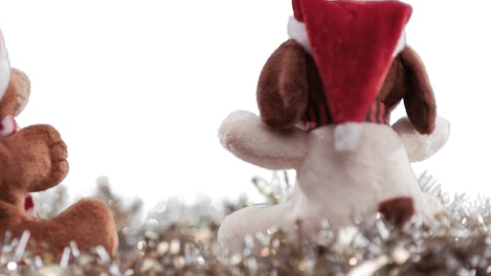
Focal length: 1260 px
- width check, the white plush toy vs 6 centimetres: is it wider
(Y/N)
- Y
- Estimate depth: the white plush toy. Roughly is fine. Don't use digits.
- Seventy-five centimetres
